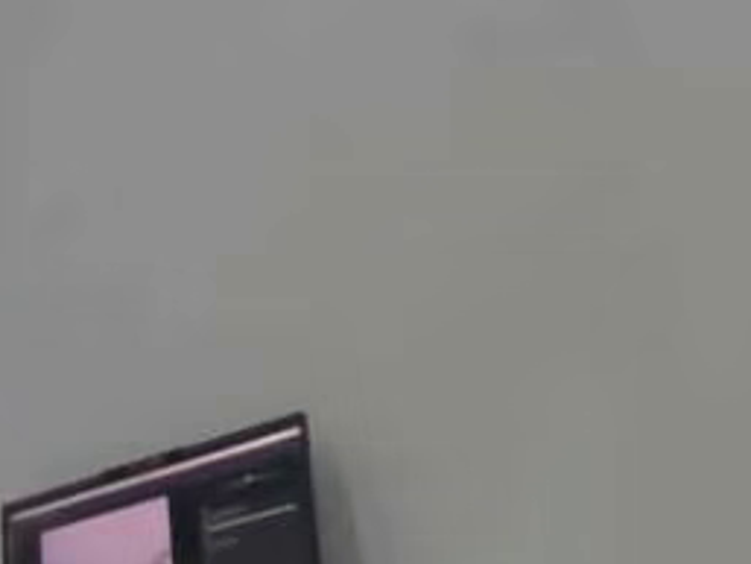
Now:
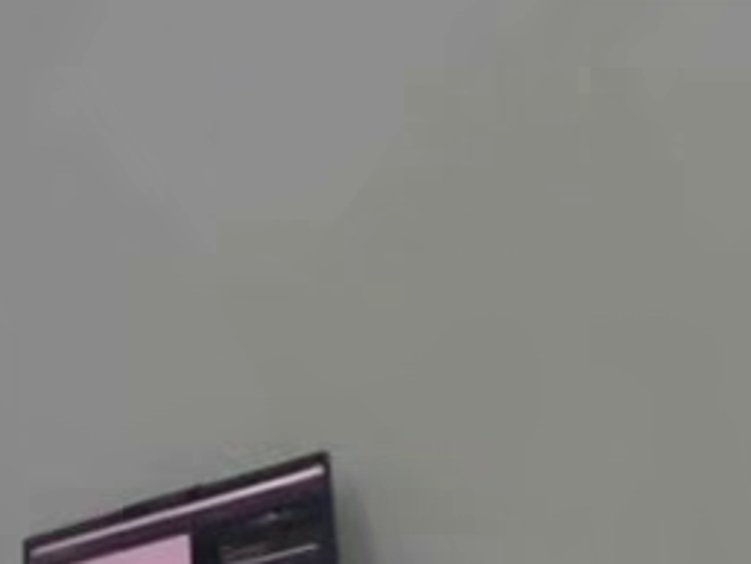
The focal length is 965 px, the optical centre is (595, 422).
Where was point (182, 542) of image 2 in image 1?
[160, 504]
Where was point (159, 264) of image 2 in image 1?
[134, 226]
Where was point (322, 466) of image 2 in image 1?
[300, 426]
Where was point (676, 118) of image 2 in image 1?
[653, 75]
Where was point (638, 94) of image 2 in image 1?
[615, 51]
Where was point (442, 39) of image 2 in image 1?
out of view
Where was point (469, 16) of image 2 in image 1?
out of view
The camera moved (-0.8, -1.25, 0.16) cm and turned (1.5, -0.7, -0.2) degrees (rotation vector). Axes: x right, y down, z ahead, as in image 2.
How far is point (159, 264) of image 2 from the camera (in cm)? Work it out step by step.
Same point in image 1: (134, 226)
Lens distortion: small
Corrected for the turn = (134, 226) rotated by (-1.5, 0.7, 0.2) degrees = (151, 252)
Shift in y = 252 − 264 = -12 px
Pixels from centre = 252 − 422 = -170 px
Depth = (focal length × move down − pixels from centre × move ahead) ÷ shift = (965 × (-1.25) − (-170) × 0.16) ÷ (-12) = (-1206.25 − (-27.2)) ÷ (-12) = -1179.05 ÷ (-12) = 98.3 cm
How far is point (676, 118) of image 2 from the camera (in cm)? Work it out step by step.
Same point in image 1: (653, 75)
Lens distortion: small
Corrected for the turn = (653, 75) rotated by (-1.5, 0.7, 0.2) degrees = (665, 103)
Shift in y = 103 − 118 = -15 px
Pixels from centre = 103 − 422 = -319 px
Depth = (focal length × move down − pixels from centre × move ahead) ÷ shift = (965 × (-1.25) − (-319) × 0.16) ÷ (-15) = (-1206.25 − (-51.04)) ÷ (-15) = -1155.21 ÷ (-15) = 77.0 cm
